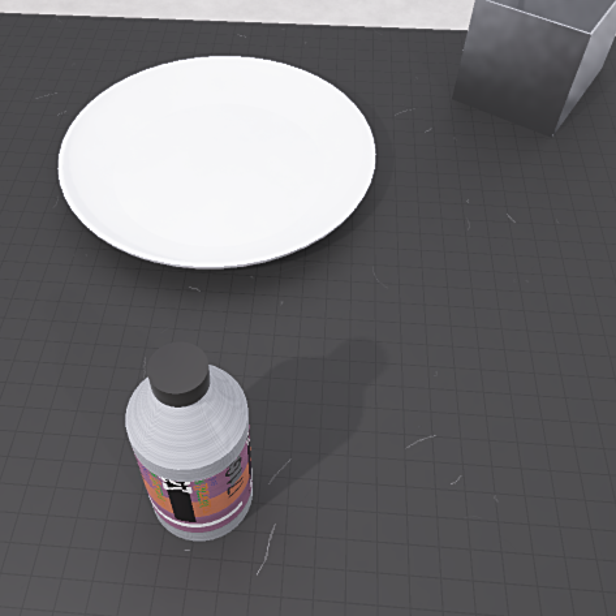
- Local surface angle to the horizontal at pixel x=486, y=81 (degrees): 90
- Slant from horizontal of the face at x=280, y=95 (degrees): 24
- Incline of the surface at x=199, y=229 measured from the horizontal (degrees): 0
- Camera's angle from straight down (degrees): 38
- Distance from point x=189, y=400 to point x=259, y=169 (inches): 14
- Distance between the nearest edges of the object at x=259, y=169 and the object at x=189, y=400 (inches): 5
